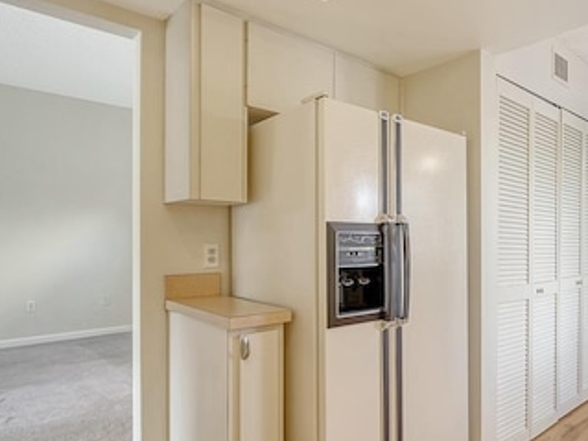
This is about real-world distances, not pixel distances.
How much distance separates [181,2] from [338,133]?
1003 mm

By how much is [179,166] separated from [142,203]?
271 mm

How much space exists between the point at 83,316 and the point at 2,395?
7.67ft

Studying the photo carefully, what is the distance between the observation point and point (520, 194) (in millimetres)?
2547

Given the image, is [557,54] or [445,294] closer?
[445,294]

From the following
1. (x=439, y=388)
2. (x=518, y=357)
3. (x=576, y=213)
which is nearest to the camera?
(x=439, y=388)

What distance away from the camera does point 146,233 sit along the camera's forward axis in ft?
7.61

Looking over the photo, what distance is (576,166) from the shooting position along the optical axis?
118 inches

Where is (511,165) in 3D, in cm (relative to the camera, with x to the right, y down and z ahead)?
(135, -35, 250)

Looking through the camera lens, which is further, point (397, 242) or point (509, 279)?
point (509, 279)

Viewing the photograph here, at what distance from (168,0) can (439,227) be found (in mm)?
1629

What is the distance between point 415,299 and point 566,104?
208 cm

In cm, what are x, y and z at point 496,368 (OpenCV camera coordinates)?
(118, 86, 233)

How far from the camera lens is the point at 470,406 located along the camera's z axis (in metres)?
2.25

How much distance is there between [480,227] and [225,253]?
137 cm

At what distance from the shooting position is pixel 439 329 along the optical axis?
212 cm

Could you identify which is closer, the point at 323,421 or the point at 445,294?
the point at 323,421

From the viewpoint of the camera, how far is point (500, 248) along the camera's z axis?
2421 mm

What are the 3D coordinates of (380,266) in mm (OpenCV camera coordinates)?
(403, 207, 1926)

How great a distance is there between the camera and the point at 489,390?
2.25m

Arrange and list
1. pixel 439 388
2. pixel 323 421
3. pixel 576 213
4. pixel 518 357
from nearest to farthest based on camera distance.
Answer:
pixel 323 421 → pixel 439 388 → pixel 518 357 → pixel 576 213

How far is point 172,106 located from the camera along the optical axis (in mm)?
2315

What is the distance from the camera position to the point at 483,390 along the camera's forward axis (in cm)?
221
